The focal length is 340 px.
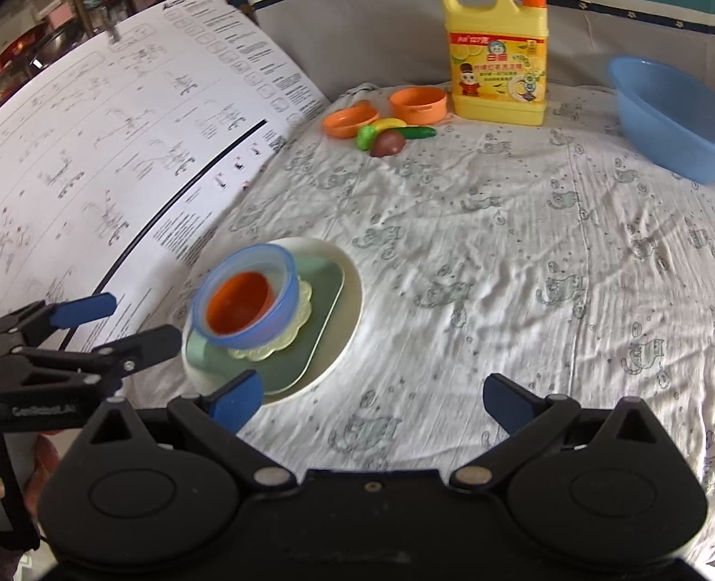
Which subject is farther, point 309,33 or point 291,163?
point 309,33

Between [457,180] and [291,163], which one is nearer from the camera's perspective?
[457,180]

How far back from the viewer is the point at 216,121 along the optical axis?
1.696 feet

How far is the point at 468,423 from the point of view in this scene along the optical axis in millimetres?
219

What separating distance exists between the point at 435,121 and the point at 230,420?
0.509 m

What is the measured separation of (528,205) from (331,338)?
257 mm

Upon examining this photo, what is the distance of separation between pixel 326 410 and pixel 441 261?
6.68 inches

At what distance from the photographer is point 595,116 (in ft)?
1.343

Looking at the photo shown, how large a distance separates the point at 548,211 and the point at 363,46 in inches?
20.93

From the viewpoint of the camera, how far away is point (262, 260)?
30.0cm

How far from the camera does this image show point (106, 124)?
400 mm

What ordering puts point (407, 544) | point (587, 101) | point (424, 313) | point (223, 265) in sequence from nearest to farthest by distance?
point (407, 544)
point (424, 313)
point (223, 265)
point (587, 101)

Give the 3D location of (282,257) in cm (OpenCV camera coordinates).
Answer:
(-6.5, -2.8, 28.9)

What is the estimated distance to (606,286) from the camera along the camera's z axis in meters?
0.253

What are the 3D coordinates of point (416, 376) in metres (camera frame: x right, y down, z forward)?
(0.044, 0.065, 0.252)

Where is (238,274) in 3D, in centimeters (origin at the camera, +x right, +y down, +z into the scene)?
(-10.9, -1.5, 30.0)

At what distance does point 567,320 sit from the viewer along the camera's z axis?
9.70 inches

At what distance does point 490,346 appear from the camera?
25.2cm

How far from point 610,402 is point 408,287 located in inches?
7.88

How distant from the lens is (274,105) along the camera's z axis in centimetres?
60.5

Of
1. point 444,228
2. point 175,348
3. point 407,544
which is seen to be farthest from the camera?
point 444,228

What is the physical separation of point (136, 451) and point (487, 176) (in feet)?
1.366
